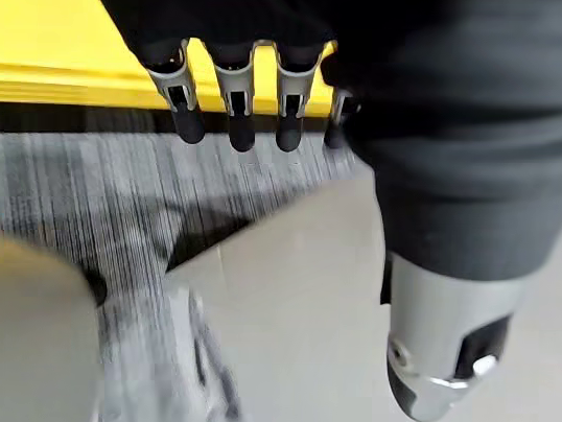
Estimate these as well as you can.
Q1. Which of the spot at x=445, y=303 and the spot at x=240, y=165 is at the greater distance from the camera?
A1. the spot at x=240, y=165

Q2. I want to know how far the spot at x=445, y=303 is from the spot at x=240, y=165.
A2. 26.2 in

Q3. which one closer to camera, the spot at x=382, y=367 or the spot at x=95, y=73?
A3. the spot at x=382, y=367

